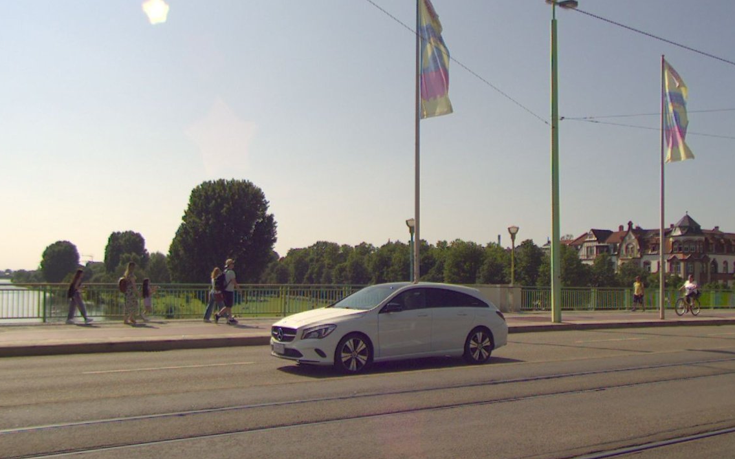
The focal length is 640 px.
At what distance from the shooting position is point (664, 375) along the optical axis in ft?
30.1

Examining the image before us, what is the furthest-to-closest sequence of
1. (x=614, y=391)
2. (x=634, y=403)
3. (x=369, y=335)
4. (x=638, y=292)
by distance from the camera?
(x=638, y=292), (x=369, y=335), (x=614, y=391), (x=634, y=403)

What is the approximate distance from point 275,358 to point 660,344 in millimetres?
8838

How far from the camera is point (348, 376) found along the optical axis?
8.59m

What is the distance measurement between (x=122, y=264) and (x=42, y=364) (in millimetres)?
7172

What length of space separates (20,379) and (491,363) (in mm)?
7016

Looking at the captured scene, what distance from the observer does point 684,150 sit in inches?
981

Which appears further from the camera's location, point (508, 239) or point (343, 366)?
point (508, 239)

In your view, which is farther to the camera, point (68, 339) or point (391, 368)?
point (68, 339)

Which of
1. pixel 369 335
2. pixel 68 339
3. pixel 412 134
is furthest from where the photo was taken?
pixel 412 134

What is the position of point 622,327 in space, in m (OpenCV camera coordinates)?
(7.82, 2.93, 19.95)

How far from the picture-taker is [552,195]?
22.2 meters

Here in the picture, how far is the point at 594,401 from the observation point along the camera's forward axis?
7.05 m

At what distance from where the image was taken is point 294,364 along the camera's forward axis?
10.6m

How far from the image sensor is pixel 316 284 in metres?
22.1

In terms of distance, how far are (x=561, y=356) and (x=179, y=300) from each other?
12.5 m

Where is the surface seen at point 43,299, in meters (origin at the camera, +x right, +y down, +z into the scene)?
(-9.02, 1.88, 17.19)

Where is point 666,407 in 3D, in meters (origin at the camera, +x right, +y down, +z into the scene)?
(3.19, 1.84, 6.92)

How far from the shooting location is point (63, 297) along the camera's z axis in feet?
57.5

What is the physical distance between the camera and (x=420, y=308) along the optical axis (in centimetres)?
1099

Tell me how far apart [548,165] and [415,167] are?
5867mm

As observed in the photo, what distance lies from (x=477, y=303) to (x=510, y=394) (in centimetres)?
421
